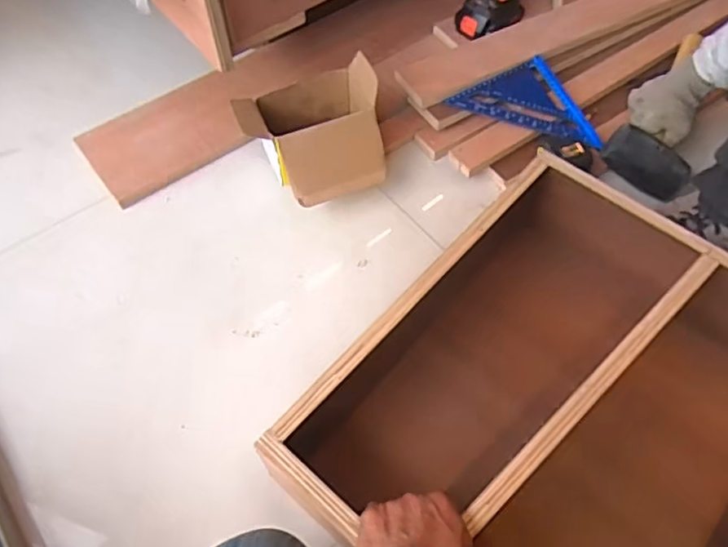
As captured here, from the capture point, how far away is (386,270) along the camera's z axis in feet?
2.696

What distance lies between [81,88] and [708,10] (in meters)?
1.079

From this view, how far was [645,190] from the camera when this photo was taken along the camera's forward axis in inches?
34.62

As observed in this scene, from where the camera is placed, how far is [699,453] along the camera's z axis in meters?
0.689

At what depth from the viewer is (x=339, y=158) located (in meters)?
0.817

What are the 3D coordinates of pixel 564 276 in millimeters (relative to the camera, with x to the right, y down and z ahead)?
(258, 4, 765)

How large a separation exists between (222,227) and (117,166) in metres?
0.183

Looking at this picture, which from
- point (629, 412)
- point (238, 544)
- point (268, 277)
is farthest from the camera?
point (268, 277)

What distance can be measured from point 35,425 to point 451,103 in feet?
2.313

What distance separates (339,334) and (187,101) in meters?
0.462

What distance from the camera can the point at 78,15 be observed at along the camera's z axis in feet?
3.579

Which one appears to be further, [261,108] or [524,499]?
[261,108]

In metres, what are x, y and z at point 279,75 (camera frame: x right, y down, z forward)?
(-0.139, -0.325, 0.977)

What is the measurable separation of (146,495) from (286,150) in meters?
0.456

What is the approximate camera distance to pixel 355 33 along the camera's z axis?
3.432 feet

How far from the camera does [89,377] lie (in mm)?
736

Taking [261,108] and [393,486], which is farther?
[261,108]

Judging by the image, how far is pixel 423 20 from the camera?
1.057m

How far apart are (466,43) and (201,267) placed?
1.844ft

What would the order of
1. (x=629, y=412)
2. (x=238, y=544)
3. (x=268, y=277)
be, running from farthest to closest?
(x=268, y=277), (x=629, y=412), (x=238, y=544)

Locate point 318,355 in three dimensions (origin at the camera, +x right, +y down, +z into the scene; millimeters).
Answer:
(-59, 105, 764)

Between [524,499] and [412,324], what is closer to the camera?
[524,499]

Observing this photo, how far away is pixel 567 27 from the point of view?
97.1 cm
